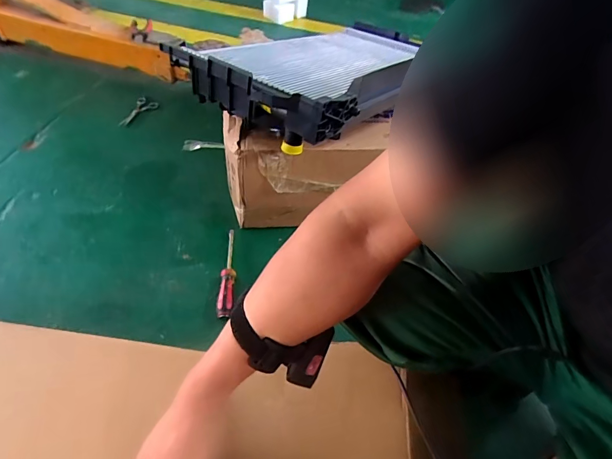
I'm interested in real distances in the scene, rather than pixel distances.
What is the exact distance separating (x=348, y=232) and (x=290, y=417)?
27.5 centimetres

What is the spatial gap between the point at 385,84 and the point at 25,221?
31.11 inches

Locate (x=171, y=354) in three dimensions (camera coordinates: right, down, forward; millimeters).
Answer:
(-180, 167, 507)

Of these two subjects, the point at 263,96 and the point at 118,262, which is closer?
the point at 263,96

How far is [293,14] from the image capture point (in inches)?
62.20

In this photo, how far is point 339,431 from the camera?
459mm

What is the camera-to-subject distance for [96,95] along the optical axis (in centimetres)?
109.2

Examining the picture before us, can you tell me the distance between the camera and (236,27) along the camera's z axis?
1641mm

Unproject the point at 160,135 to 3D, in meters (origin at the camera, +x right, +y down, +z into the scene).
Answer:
(-0.398, -0.257, 1.041)

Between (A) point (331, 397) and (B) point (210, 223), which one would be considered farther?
(B) point (210, 223)

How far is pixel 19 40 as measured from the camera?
1.228 metres

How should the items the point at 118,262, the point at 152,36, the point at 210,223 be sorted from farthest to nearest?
the point at 152,36 > the point at 210,223 > the point at 118,262

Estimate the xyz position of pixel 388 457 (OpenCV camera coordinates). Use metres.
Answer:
(0.095, 0.260, 0.432)

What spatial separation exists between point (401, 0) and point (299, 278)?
6.861ft

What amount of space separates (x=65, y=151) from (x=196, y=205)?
34.6 centimetres

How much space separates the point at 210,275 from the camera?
0.765m

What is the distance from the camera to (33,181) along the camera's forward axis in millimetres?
865

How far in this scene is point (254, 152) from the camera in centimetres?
71.1

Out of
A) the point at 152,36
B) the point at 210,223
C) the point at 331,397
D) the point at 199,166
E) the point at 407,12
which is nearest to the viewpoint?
the point at 331,397

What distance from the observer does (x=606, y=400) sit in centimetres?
37.4

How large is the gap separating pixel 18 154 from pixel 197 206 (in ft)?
1.481

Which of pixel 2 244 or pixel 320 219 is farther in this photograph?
pixel 2 244

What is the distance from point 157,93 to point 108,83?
14.6 centimetres
